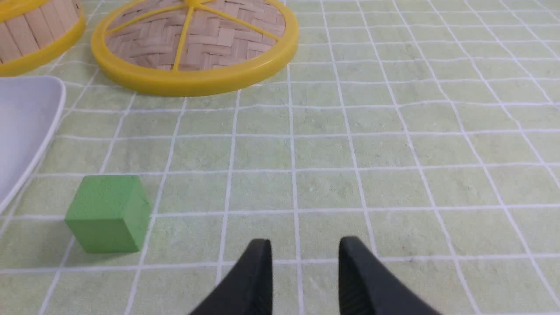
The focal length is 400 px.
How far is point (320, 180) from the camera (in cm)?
29.1
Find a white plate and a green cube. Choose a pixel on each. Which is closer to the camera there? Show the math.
White plate: pixel (32, 94), depth ≈ 34.4 cm
Green cube: pixel (107, 215), depth ≈ 22.5 cm
Depths: 22.5 < 34.4
Closer: green cube
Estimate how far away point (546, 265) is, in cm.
23.9
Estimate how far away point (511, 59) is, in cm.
41.8
